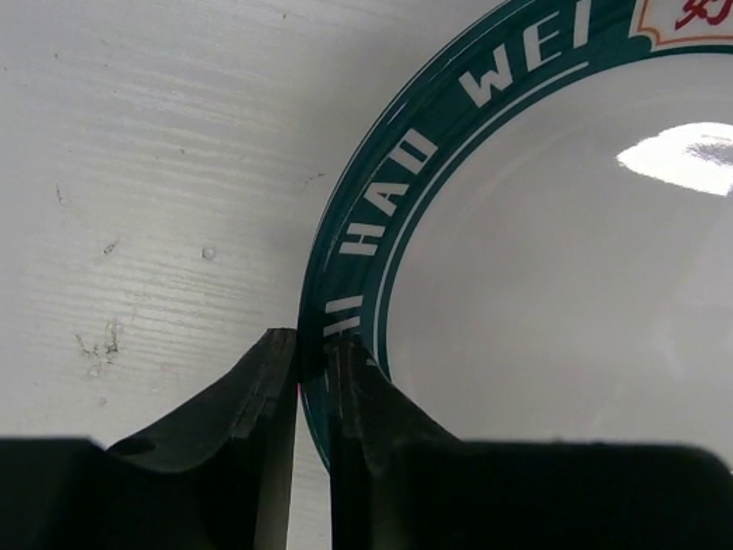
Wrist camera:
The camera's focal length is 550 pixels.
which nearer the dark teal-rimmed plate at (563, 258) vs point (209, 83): point (209, 83)
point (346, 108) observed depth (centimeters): 15
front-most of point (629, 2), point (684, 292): point (629, 2)
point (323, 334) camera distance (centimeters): 15
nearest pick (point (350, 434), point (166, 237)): point (350, 434)
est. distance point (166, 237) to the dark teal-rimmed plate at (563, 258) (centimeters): 12
